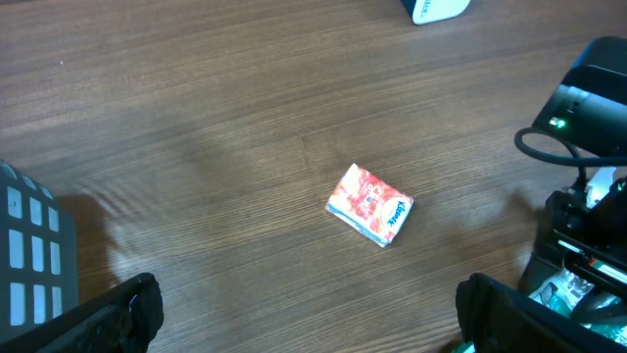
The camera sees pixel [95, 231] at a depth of 0.31m.
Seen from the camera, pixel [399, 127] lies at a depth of 0.38m.
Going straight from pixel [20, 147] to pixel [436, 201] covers 0.46m.
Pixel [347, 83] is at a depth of 0.40m.
